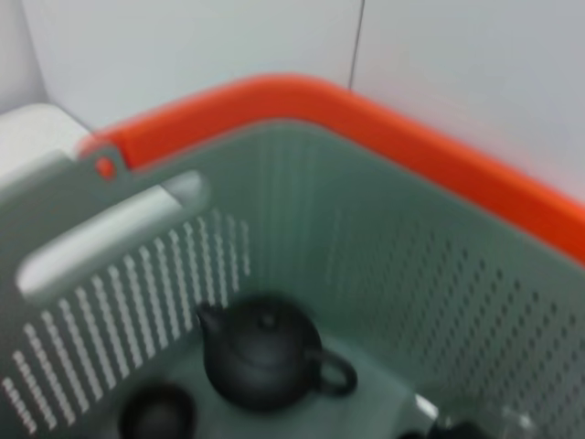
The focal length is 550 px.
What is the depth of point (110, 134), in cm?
26.8
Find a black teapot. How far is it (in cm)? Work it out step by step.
Location: (265, 356)
Edges: (204, 361), (321, 344)
Size in pixels = sqrt((321 - 204)^2 + (361 - 344)^2) = 118 px
Real size ≈ 7.9 cm
Distance from the camera = focal length * real size / size in pixels = 550 * 7.9 / 118 = 36.8 cm
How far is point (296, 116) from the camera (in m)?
0.32
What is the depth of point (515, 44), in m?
0.26
